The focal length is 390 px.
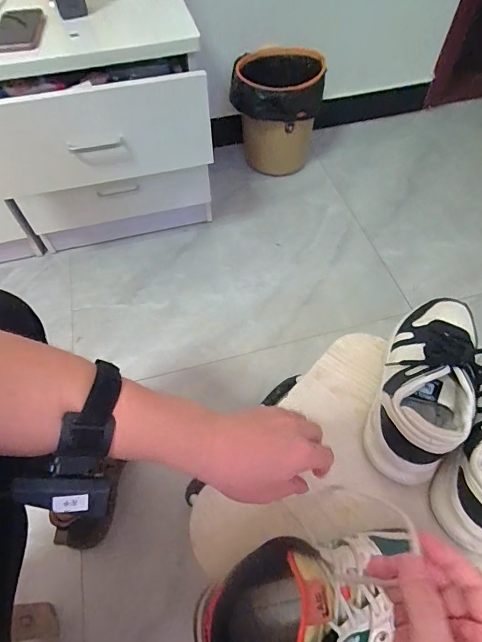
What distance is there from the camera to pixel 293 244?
1090 mm

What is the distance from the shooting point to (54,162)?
76.4 cm

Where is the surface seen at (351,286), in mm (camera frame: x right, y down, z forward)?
(287, -88, 998)

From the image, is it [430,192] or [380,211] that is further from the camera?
[430,192]

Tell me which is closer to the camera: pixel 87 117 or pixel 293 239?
pixel 87 117

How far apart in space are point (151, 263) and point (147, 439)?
845mm

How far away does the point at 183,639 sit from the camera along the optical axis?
628 millimetres

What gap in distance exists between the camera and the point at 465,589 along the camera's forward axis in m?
0.256

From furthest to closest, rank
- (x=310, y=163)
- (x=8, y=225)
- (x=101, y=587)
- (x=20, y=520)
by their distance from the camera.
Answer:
1. (x=310, y=163)
2. (x=8, y=225)
3. (x=101, y=587)
4. (x=20, y=520)

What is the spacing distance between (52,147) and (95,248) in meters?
0.391

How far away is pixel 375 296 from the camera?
966 millimetres

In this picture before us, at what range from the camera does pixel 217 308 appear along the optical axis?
3.142 feet

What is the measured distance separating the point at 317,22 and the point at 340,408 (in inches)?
43.94

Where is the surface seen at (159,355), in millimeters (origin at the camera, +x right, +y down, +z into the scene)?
(-185, 79, 877)

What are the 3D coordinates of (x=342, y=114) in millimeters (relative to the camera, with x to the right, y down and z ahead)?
(346, -701, 1309)

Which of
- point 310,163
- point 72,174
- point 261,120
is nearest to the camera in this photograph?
point 72,174

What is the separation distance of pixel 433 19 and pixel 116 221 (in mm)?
1127

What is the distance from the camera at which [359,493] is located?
48.8 cm

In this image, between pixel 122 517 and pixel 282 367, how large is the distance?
44.7 centimetres

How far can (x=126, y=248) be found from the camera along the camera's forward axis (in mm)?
1112

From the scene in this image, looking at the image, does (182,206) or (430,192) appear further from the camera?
(430,192)

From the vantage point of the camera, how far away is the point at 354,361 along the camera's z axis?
0.567 m

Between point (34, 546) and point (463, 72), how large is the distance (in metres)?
1.804
